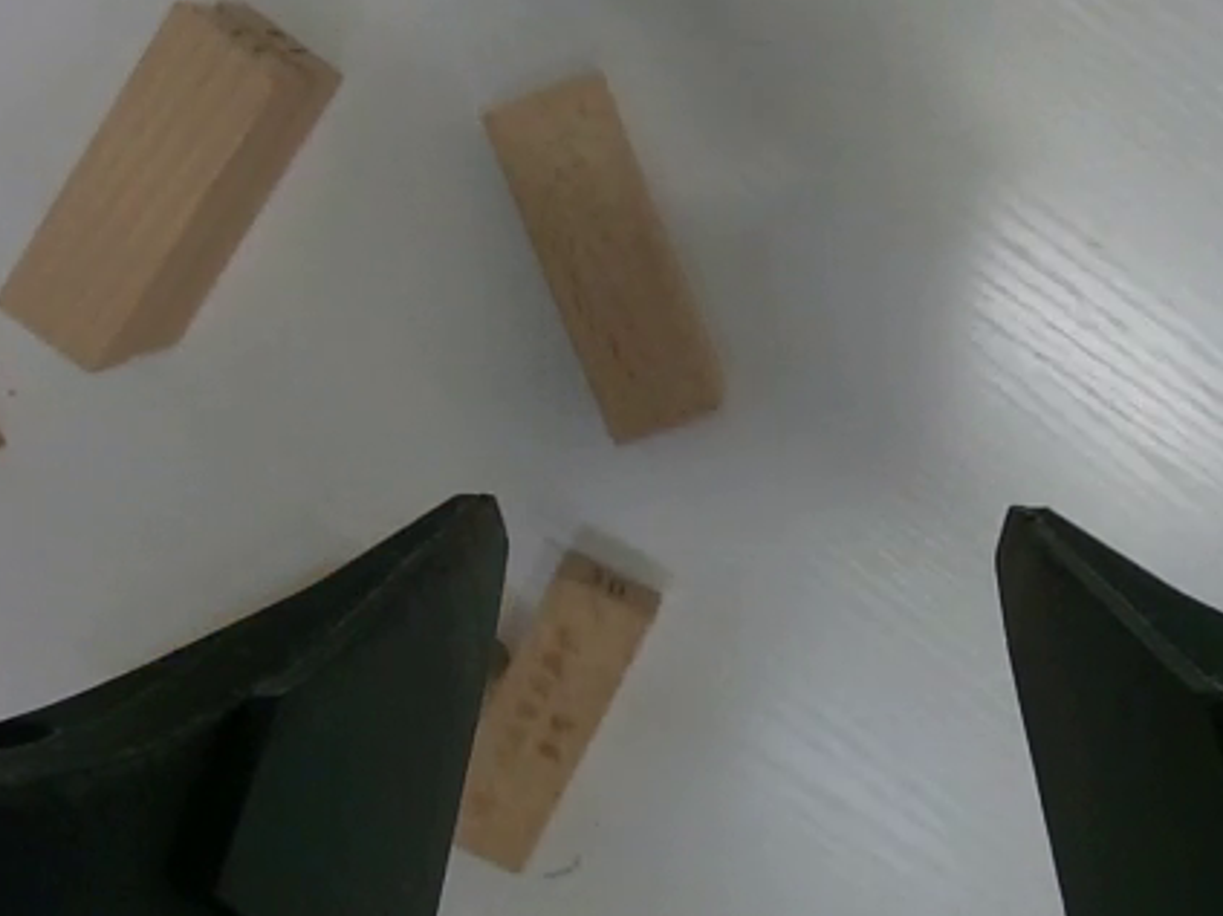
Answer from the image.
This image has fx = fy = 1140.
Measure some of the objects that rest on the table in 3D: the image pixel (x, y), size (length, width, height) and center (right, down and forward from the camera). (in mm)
1. wooden block: [218, 105], [77, 29, 30], [-88, -57, 246] mm

